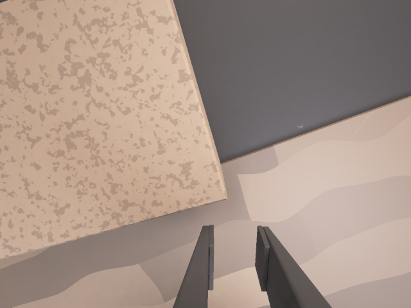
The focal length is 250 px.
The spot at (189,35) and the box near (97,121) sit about 0.054m from each other.
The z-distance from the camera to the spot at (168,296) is 0.130m.
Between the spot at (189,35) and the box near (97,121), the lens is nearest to the box near (97,121).
